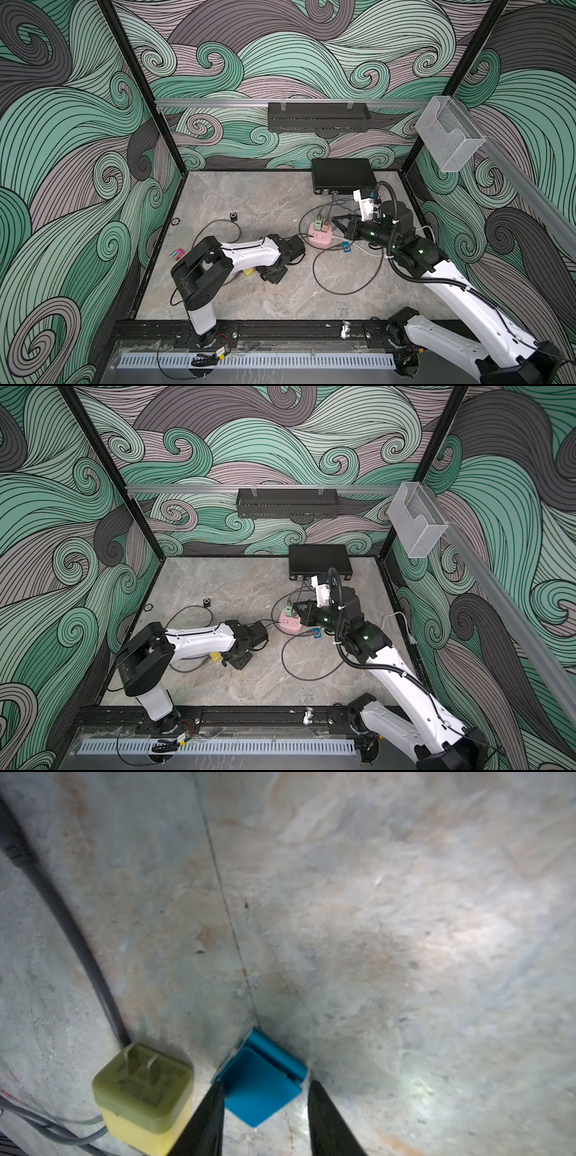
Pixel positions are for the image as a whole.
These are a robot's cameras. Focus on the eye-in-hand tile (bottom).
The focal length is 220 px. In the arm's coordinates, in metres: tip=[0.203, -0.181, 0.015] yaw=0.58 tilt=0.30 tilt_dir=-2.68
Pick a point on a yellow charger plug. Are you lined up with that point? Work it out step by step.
Yellow charger plug: pixel (143, 1093)
Where the gripper would land: (265, 1089)
Error right in the image ≈ -0.055 m
Error up in the image ≈ -0.007 m
Image right, in the arm's axes = (cos(yaw), sin(yaw)) = (cos(0.58), sin(0.58)) = (0.836, 0.548)
Image up, in the arm's axes = (-sin(yaw), cos(yaw)) = (-0.548, 0.836)
Move = error right × image right + error up × image up = -0.055 × (0.836, 0.548) + (-0.007) × (-0.548, 0.836) = (-0.042, -0.036) m
New position = tip + move = (0.203, -0.181) + (-0.042, -0.036) = (0.161, -0.217) m
Distance to move = √((-0.042)² + (-0.036)²) = 0.055 m
Lined up (within 0.02 m)? 0.055 ≥ 0.02, so no
